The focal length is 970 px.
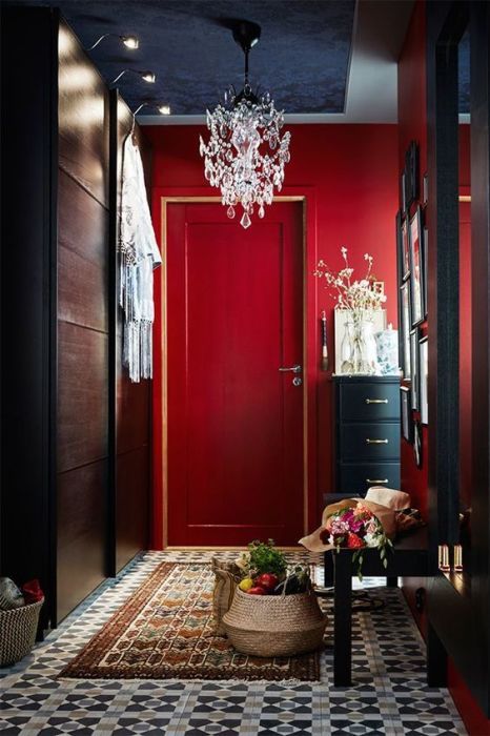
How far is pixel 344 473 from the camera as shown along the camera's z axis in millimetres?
5543

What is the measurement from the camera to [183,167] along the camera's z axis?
634 centimetres

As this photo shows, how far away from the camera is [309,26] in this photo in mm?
4570

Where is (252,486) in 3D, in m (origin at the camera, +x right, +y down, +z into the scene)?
(0.05, 0.77, 6.30)

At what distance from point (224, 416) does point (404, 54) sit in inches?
103

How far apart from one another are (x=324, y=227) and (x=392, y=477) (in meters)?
1.75

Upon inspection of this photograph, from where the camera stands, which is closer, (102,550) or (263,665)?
(263,665)

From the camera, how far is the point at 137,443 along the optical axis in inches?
231

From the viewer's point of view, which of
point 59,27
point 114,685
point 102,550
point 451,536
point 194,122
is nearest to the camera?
point 451,536

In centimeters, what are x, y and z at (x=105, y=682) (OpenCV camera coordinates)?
(-50, 112, 343)

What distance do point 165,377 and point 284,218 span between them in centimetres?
130

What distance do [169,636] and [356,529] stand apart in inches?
41.1

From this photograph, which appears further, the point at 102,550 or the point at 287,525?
the point at 287,525

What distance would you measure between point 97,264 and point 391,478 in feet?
6.74

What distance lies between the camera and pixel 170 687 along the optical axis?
338 centimetres

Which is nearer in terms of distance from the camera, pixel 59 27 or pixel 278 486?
pixel 59 27

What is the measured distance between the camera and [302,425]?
6285 mm

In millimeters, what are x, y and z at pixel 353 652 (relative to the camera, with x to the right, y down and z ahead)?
(429, 1121, 3805)

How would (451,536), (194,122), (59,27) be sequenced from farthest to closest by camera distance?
1. (194,122)
2. (59,27)
3. (451,536)

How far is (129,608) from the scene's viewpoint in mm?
4562

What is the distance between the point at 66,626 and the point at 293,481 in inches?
93.9

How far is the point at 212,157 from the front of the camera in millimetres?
6098

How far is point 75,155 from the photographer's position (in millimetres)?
4402
